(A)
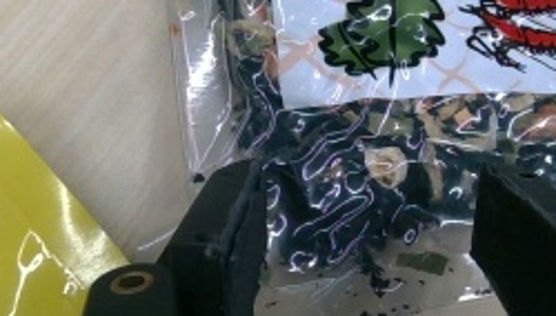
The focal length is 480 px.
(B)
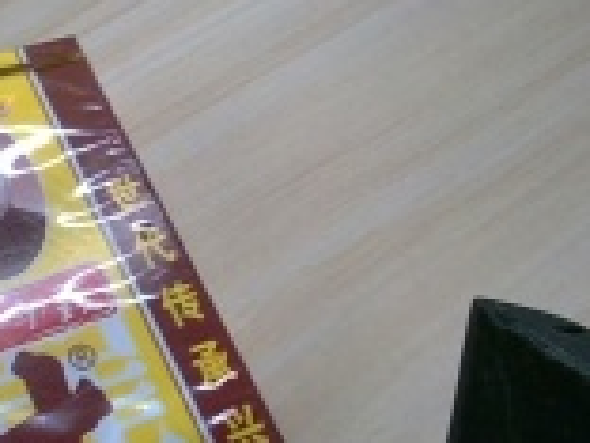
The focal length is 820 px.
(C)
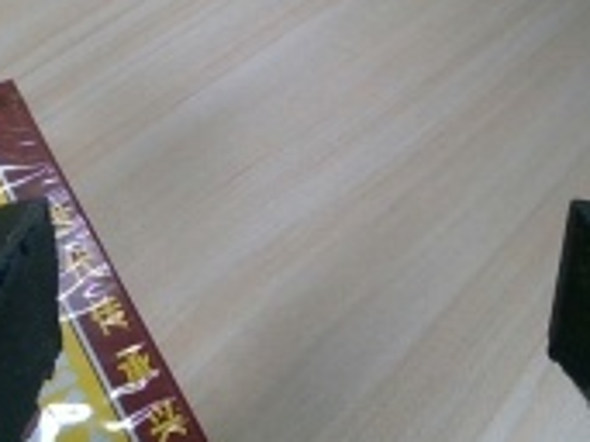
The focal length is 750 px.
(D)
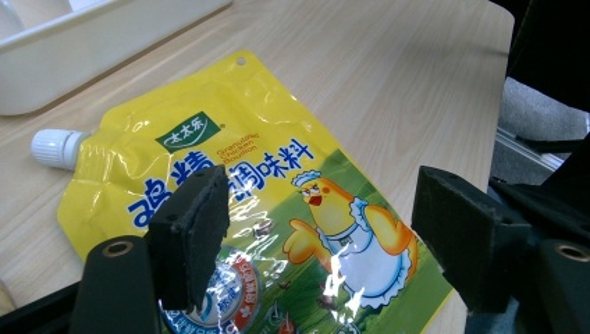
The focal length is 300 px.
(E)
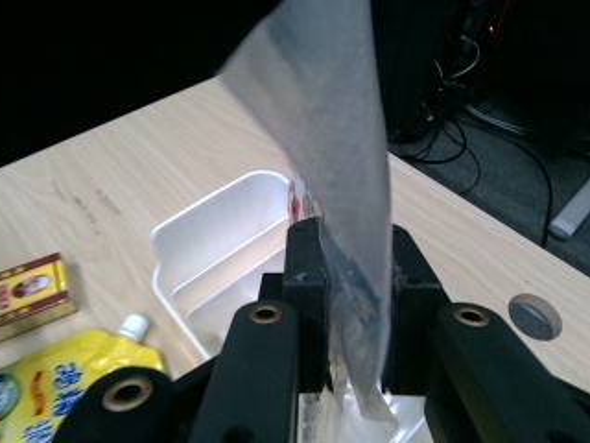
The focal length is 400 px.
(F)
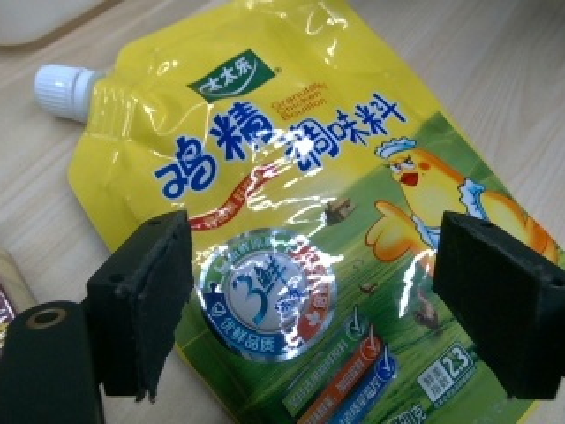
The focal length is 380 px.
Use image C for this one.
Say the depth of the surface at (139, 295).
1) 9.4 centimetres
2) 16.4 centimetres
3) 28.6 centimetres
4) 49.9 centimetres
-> 2) 16.4 centimetres
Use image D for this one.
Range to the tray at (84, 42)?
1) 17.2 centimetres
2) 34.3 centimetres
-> 1) 17.2 centimetres
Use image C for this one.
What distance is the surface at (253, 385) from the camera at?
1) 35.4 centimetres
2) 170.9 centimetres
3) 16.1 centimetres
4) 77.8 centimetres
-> 3) 16.1 centimetres
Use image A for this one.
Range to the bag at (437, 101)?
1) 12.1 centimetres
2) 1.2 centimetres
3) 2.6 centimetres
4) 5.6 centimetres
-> 1) 12.1 centimetres
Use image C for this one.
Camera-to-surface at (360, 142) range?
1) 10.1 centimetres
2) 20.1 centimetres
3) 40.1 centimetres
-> 2) 20.1 centimetres
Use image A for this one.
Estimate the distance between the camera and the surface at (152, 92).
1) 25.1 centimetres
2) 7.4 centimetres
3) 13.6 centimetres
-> 3) 13.6 centimetres
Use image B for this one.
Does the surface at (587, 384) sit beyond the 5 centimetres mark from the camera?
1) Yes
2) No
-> 1) Yes
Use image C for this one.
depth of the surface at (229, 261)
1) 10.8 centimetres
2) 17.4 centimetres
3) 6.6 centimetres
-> 2) 17.4 centimetres
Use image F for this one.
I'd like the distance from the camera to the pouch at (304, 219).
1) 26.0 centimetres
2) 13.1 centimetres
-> 2) 13.1 centimetres
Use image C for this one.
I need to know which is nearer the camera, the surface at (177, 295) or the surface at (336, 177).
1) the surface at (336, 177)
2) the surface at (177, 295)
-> 2) the surface at (177, 295)
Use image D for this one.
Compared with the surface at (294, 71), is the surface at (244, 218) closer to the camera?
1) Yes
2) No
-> 1) Yes
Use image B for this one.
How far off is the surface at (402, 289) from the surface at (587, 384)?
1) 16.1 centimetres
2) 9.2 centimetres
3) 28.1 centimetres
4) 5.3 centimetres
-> 2) 9.2 centimetres
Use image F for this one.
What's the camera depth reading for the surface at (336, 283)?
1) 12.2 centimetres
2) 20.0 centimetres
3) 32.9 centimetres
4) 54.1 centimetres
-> 1) 12.2 centimetres
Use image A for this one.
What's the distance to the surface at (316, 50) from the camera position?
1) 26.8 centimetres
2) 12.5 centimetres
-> 2) 12.5 centimetres
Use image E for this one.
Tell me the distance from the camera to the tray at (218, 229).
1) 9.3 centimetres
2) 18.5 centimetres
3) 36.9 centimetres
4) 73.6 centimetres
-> 3) 36.9 centimetres
